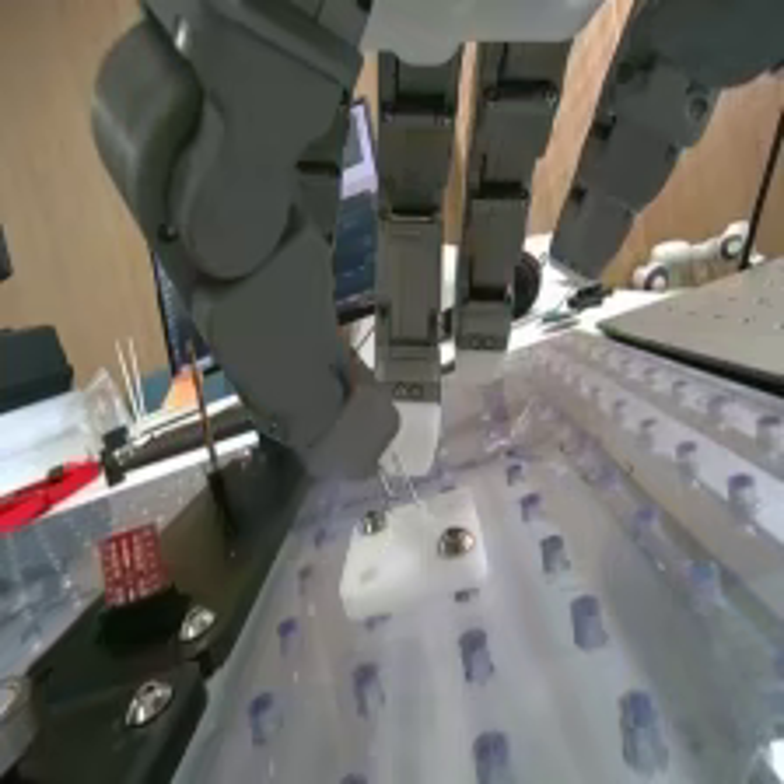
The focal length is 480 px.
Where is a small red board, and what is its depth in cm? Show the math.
Pixel: (131, 561)
Edge pixels: (103, 571), (158, 560)
Size in the image = sqrt((158 - 103)^2 + (571 - 560)^2) = 56 px
True size: about 1.8 cm
Distance from the camera = focal length * true size / size in the image = 480 * 1.8 / 56 = 15.4 cm
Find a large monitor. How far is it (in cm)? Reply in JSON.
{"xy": [355, 232], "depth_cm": 96.4}
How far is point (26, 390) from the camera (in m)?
1.147
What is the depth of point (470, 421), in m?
0.243
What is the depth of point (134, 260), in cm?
276.1
